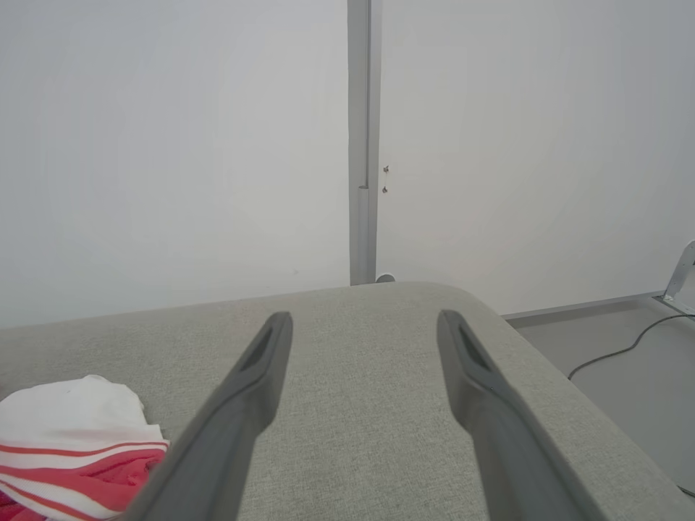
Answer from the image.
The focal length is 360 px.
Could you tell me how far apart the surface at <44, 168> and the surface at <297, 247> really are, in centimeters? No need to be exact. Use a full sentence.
Going straight from the surface at <44, 168> to the surface at <297, 247> covers 37 cm.
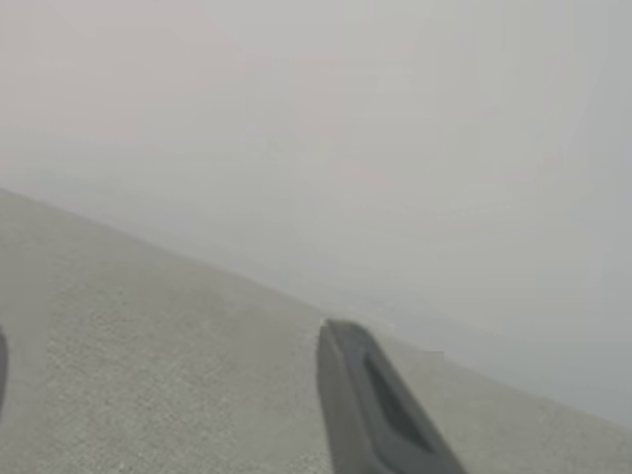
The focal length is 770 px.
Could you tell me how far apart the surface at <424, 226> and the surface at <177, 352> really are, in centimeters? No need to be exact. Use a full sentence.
Going straight from the surface at <424, 226> to the surface at <177, 352> covers 24 cm.
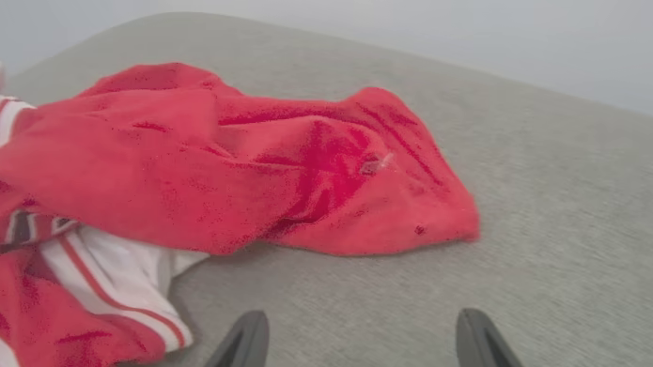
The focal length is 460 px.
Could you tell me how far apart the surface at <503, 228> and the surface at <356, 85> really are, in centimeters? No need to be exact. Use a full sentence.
Going straight from the surface at <503, 228> to the surface at <356, 85> covers 16 cm.
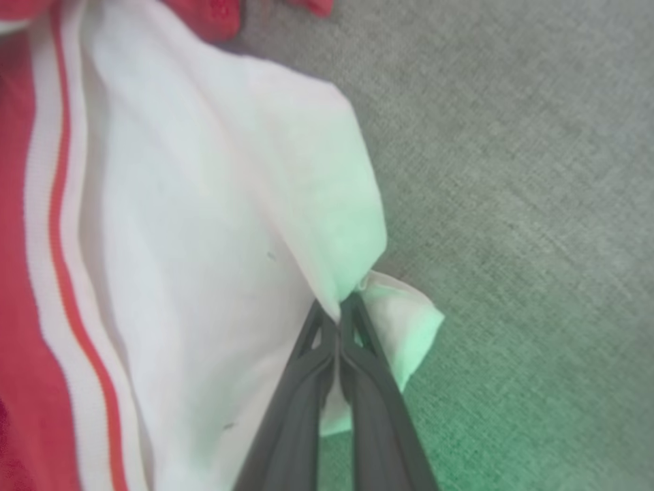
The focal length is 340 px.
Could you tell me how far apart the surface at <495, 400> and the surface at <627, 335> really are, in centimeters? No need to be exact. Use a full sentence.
Going straight from the surface at <495, 400> to the surface at <627, 335> covers 4 cm.
